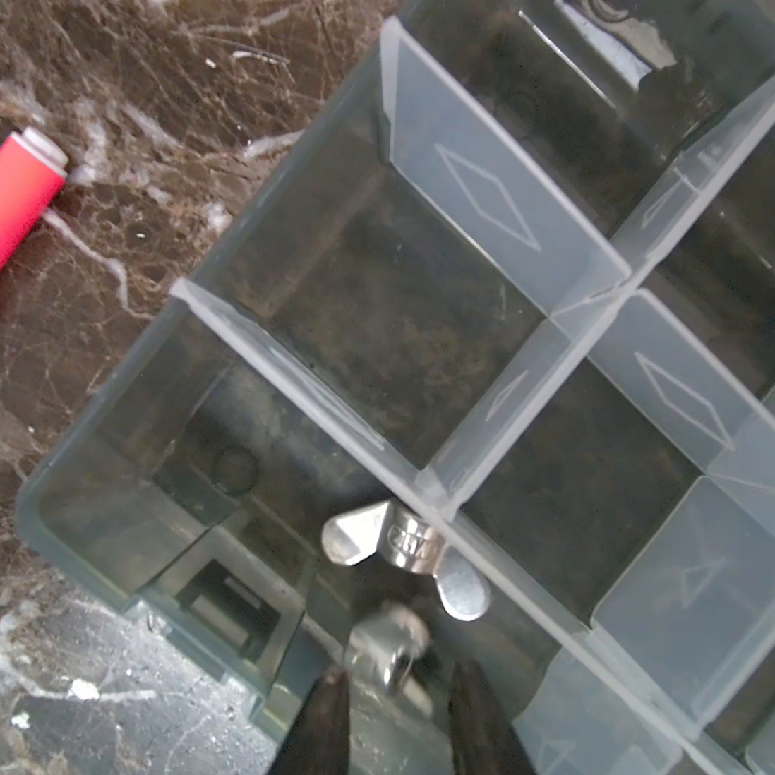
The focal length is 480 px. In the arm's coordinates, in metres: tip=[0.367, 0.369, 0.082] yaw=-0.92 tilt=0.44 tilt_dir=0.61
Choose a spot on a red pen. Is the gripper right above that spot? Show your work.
Red pen: pixel (8, 198)
Where the gripper would land: (392, 574)
Error right in the picture ≈ -0.113 m
Error up in the picture ≈ 0.111 m
Picture right, in the arm's axes = (cos(yaw), sin(yaw)) = (cos(-0.92), sin(-0.92)) = (0.606, -0.796)
Picture up, in the arm's axes = (-sin(yaw), cos(yaw)) = (0.796, 0.606)
Move = error right × picture right + error up × picture up = -0.113 × (0.606, -0.796) + 0.111 × (0.796, 0.606) = (0.020, 0.157) m
New position = tip + move = (0.367, 0.369) + (0.020, 0.157) = (0.387, 0.526) m
Length of the move = √(0.020² + 0.157²) = 0.158 m
Lined up (within 0.02 m)? 0.158 ≥ 0.02, so no
